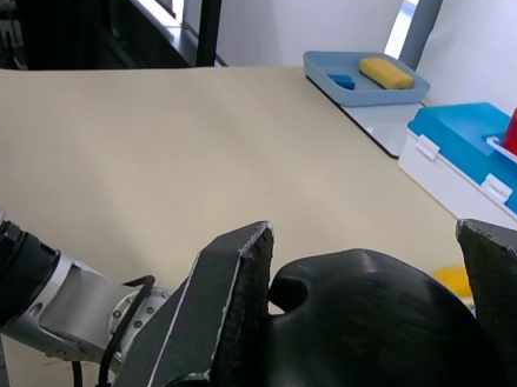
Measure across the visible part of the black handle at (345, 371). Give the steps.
Real size ≈ 3.9 cm
Opposite edges: (263, 371), (498, 371)
Size in the image = 498 − 263 = 235 px
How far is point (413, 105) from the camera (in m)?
0.938
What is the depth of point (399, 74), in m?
0.952
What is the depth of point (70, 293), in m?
0.310
